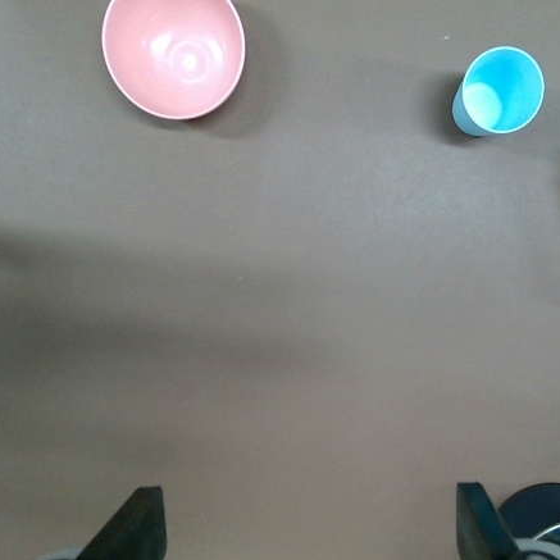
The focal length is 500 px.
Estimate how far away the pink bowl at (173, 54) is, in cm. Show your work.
Real span ≈ 13.2 cm
Edge pixels: (105, 60), (244, 60)
Span in pixels = 244 − 105 = 139 px
Depth = focal length × real span ÷ span in pixels = 500 × 13.2 ÷ 139 = 47.5 cm
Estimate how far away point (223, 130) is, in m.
0.53
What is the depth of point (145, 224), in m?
0.55
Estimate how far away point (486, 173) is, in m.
0.54
